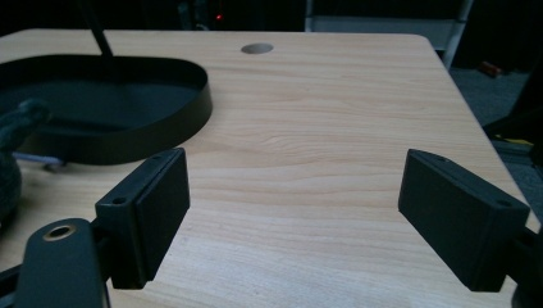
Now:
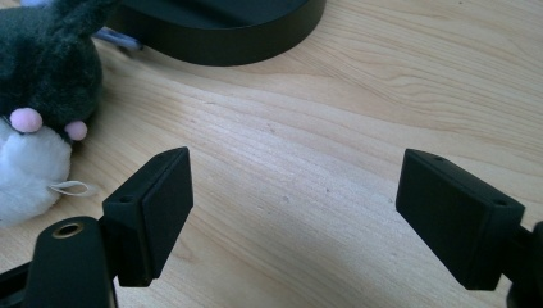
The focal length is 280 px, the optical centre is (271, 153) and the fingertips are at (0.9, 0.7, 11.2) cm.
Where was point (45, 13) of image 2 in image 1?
out of view
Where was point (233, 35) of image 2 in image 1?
[135, 133]
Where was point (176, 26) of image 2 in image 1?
[88, 137]
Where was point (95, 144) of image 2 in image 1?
[8, 244]
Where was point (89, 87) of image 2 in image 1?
[2, 186]
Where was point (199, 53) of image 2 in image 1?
[111, 155]
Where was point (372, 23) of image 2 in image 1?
[247, 112]
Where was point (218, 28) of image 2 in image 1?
[121, 131]
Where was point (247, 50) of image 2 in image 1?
[150, 145]
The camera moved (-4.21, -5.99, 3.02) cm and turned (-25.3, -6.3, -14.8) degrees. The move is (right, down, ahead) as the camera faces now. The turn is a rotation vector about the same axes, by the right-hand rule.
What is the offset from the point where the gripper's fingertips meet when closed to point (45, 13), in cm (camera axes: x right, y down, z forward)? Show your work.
In image 1: out of view, so can't triangulate
Depth ≈ 11.9 cm
Right of the camera = (x - centre x) × depth / focal length = (45 - 271) × 11.9 / 280 = -9.6 cm
Down from the camera = (y - centre y) × depth / focal length = (13 - 153) × 11.9 / 280 = -6.0 cm
Offset = (right, down, depth) - fingertips = (-9.6, -6.0, 11.9) - (0.9, 0.7, 11.2) = (-10.5, -6.7, 0.7) cm
Between the fingers? no
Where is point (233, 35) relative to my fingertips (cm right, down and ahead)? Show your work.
In image 1: (135, 133)
Lens distortion: small
With the camera's turn undone = (135, 133) rotated by (25.3, 6.3, 14.8) degrees = (180, -36)
Shift in y = -36 - 35 = -71 px
Pixels from centre = -36 - 153 = -189 px
Depth = (focal length × move down - pixels from centre × move ahead) / shift = (280 × (-5.99) - (-189) × 3.02) / (-71) = (-1677.2 - (-570.78)) / (-71) = -1106.42 / (-71) = 15.6 cm
Right of the camera = (x - centre x) × depth / focal length = (233 - 271) × 15.6 / 280 = -2.1 cm
Down from the camera = (y - centre y) × depth / focal length = (35 - 153) × 15.6 / 280 = -6.6 cm
Offset = (right, down, depth) - fingertips = (-2.1, -6.6, 15.6) - (0.9, 0.7, 11.2) = (-3.0, -7.3, 4.4) cm
Between the fingers? no
